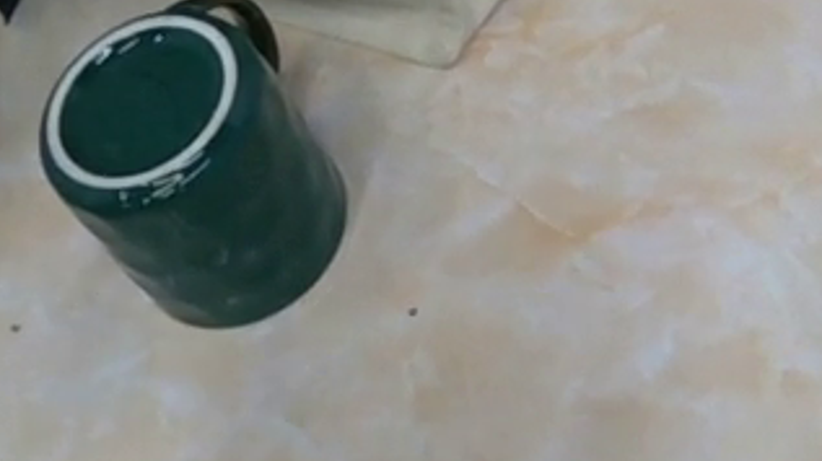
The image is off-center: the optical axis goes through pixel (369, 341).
in camera coordinates (x right, y down, z forward), what is the position of the dark green mug? use centimeters. [-5.7, -5.5, 35.3]
